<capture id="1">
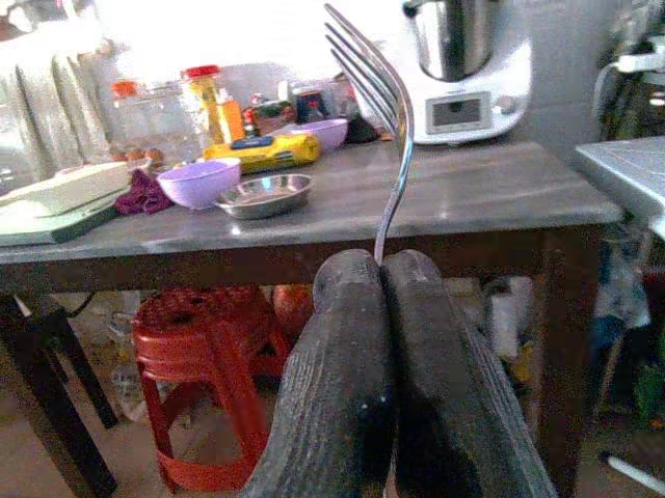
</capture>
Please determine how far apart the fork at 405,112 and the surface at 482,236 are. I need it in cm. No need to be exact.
43

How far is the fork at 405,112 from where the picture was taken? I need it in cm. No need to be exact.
11

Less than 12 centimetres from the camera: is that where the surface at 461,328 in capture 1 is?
yes

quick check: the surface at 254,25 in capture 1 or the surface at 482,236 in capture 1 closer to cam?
surface at 482,236 in capture 1

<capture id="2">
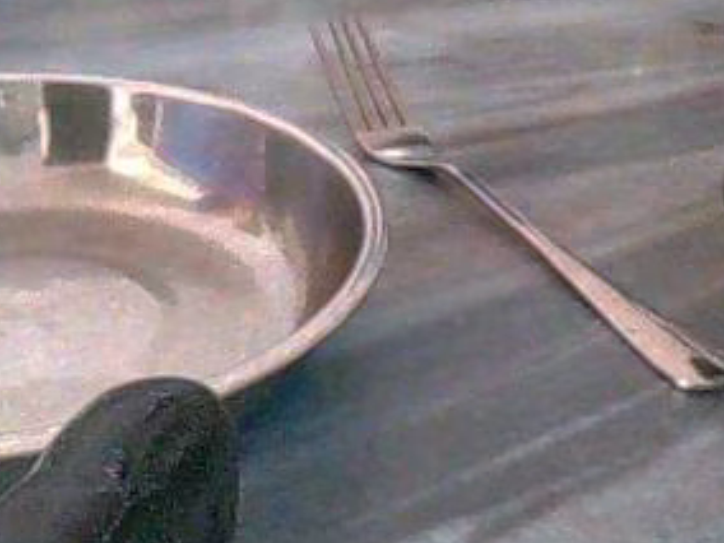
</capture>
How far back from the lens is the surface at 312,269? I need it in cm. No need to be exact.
25

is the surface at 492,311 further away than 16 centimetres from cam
yes

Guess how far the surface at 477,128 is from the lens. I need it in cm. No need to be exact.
36

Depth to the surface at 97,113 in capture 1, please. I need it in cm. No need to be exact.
127

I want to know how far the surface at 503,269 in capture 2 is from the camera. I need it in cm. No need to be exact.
28

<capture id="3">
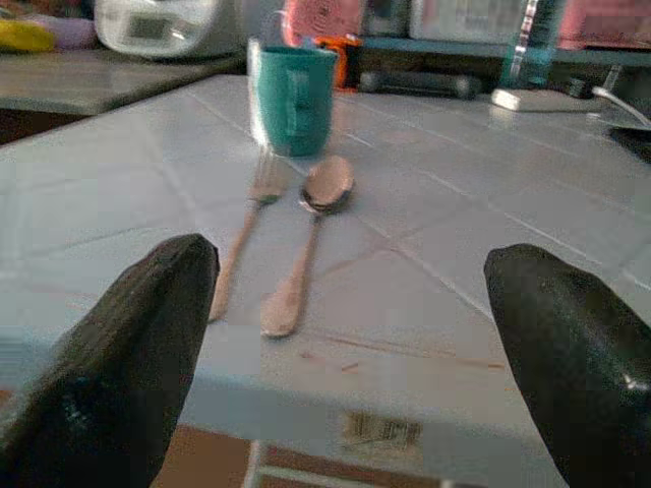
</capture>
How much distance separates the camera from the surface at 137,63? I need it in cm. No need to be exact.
88

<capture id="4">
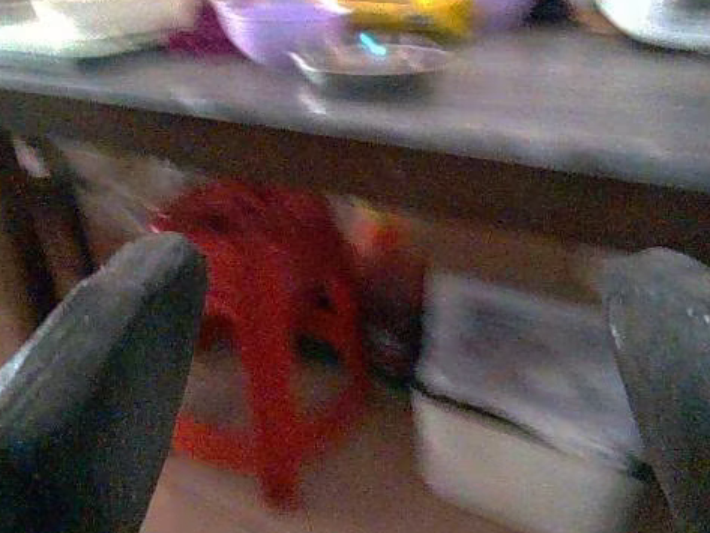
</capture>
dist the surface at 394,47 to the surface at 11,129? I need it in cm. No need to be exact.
53

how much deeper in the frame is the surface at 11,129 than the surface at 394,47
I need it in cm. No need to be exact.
15

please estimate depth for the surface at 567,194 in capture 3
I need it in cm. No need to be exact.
35

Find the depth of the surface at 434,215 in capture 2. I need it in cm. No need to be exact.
30

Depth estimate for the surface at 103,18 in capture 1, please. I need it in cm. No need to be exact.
118

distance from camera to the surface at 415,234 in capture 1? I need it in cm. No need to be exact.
52

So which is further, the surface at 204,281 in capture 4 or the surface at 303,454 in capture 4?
surface at 303,454 in capture 4

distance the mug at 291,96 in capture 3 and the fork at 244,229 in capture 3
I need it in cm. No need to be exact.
14

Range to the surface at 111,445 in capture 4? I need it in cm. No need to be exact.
7

